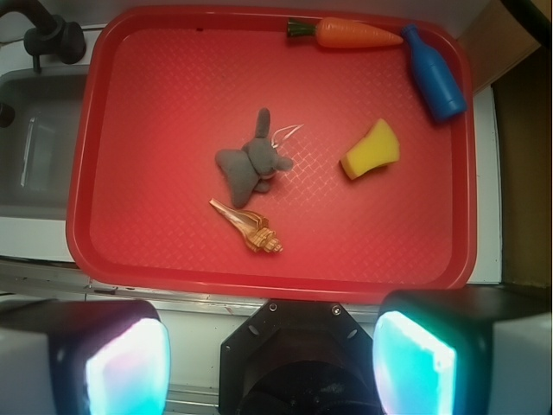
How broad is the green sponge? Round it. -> 3 cm.
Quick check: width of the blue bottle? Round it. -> 3 cm.
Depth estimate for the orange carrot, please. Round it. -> 29 cm.
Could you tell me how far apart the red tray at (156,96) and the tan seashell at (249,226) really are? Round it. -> 18 cm.
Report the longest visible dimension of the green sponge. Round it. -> 6 cm.
